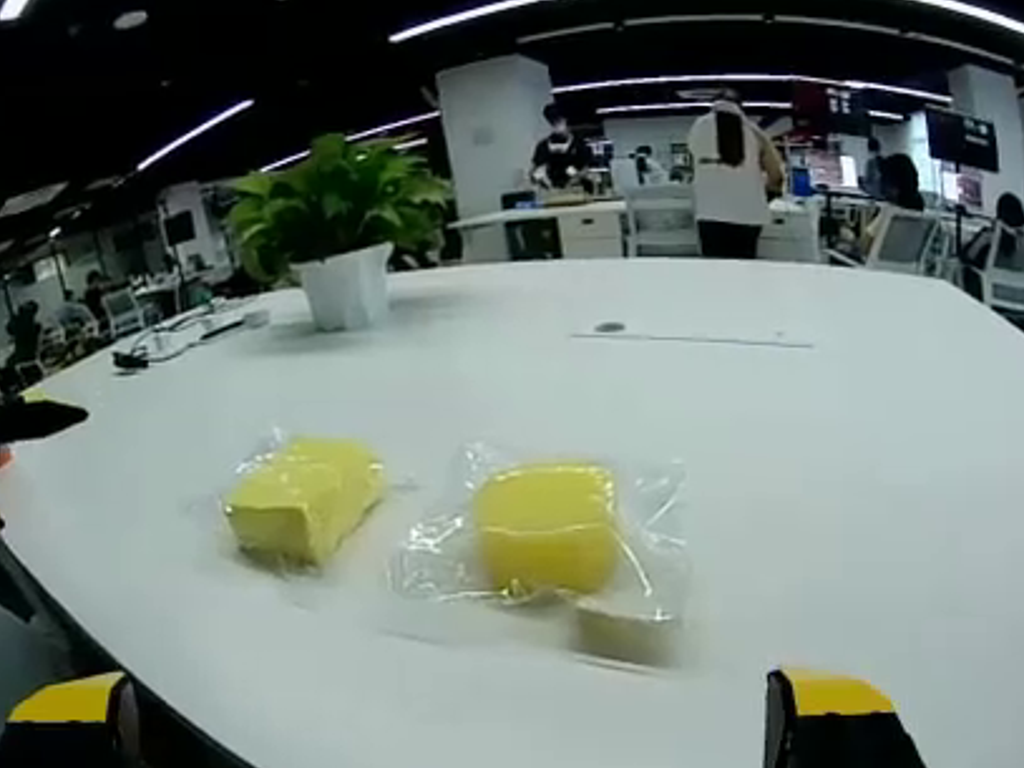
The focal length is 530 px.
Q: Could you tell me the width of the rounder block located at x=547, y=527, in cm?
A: Something like 6.7 centimeters.
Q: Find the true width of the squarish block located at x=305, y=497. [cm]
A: 10.4 centimeters
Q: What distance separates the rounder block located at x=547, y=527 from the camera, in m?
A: Its depth is about 0.243 meters.
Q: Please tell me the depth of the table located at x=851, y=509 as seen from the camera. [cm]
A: 25.5 centimeters from the camera.
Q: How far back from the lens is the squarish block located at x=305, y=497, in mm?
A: Maybe 307 millimeters.
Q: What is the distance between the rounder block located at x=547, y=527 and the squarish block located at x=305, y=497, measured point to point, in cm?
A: Just about 14.7 centimeters.
